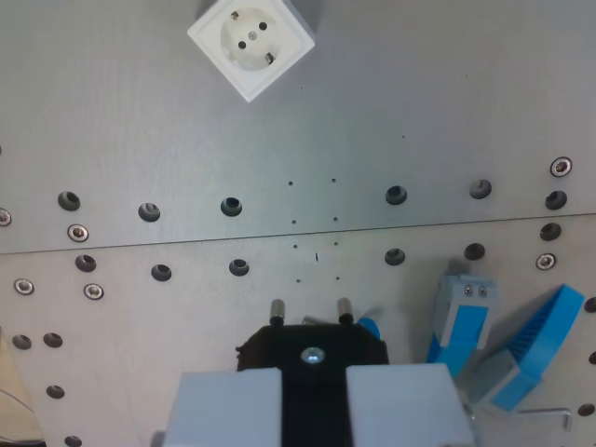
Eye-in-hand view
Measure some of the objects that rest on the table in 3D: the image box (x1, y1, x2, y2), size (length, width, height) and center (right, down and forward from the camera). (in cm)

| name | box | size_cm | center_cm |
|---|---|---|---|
| grey and blue block | [427, 275, 498, 377] | [9.5, 4.3, 4.3] | [14.4, 8.6, 51.0] |
| grey and blue block | [467, 285, 584, 413] | [13.8, 3.3, 4.1] | [21.4, 12.0, 52.9] |

